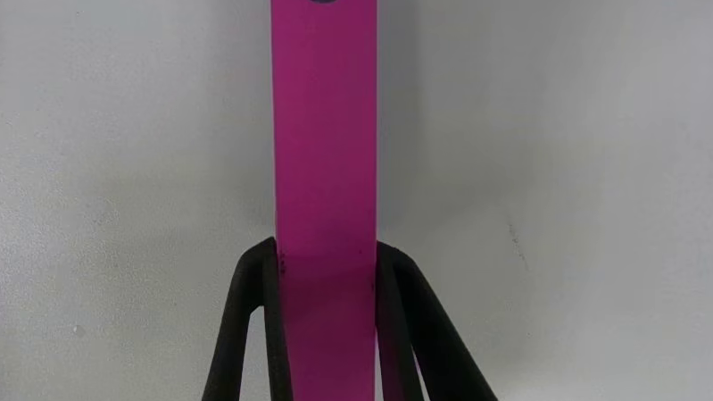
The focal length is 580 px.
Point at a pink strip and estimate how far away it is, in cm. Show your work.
Pixel: (326, 146)
Edge pixels: (277, 255), (377, 255)
Size in pixels = 377 - 277 = 100 px
Real size ≈ 1.9 cm
Distance = focal length × real size / size in pixels = 580 × 1.9 / 100 = 11.0 cm
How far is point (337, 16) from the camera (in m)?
0.099
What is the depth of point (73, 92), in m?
0.124
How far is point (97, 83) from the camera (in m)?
0.123
